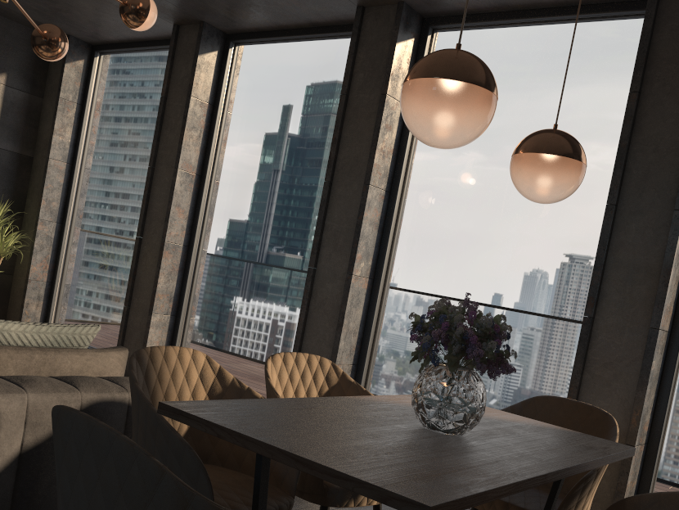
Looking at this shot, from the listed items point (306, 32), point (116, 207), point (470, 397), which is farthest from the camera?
point (116, 207)

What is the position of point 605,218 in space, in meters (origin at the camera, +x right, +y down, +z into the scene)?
(1.40, -0.19, 3.87)

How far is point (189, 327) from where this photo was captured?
19.8ft

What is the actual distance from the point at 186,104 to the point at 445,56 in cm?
453

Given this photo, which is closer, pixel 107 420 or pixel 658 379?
pixel 107 420

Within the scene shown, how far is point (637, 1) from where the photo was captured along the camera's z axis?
4.21 metres

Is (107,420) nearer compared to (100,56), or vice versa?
(107,420)

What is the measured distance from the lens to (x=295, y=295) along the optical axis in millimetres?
5411

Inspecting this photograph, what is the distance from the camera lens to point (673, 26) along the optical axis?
12.6 feet

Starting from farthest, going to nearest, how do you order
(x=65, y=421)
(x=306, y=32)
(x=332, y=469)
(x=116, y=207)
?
(x=116, y=207) > (x=306, y=32) > (x=332, y=469) > (x=65, y=421)

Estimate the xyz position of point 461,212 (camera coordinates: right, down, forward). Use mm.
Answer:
(786, -270, 4700)

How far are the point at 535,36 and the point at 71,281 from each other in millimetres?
4879

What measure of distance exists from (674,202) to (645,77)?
691 millimetres

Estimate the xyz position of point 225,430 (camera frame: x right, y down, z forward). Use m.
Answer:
(-0.26, 0.39, 1.60)

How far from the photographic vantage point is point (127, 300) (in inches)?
240

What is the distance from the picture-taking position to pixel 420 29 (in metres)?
5.02

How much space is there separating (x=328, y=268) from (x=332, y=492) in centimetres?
265

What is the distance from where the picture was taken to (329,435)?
5.63 ft

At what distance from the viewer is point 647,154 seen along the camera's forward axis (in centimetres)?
383

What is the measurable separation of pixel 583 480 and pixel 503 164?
8.07 ft

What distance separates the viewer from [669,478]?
148 inches

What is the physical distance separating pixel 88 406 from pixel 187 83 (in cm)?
399

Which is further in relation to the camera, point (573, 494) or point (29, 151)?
point (29, 151)
